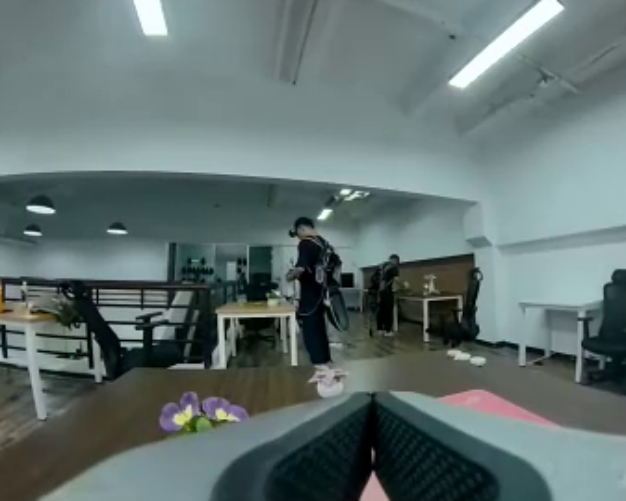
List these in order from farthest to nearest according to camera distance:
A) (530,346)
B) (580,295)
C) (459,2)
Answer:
1. (530,346)
2. (580,295)
3. (459,2)

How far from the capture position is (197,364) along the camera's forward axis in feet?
8.76

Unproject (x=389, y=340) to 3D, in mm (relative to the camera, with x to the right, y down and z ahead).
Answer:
(1149, 1405, 4086)

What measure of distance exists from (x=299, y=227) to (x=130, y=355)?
5.865 feet

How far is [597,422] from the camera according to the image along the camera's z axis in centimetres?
30.6

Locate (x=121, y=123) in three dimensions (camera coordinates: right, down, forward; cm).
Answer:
(-198.8, -127.2, 251.5)

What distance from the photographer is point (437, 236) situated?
436.0cm

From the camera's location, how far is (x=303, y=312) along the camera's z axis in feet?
8.46

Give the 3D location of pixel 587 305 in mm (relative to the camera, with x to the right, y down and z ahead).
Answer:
(2322, 488, 1685)

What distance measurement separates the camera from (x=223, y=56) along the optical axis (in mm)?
2633

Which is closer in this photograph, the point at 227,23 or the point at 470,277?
the point at 227,23

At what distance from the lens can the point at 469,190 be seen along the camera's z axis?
10.589ft

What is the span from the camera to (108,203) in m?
4.45

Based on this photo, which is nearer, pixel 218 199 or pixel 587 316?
pixel 587 316

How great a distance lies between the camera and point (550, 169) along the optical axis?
2.28 m

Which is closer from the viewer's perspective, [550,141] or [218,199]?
[550,141]

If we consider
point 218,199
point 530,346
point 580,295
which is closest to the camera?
point 580,295

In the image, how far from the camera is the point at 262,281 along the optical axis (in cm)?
384.1

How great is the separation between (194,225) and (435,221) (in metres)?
4.16

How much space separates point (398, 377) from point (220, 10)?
3.04m

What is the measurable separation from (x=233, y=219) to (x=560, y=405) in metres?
5.03

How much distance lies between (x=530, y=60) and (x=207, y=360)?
4114 mm

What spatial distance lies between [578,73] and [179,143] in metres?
3.98
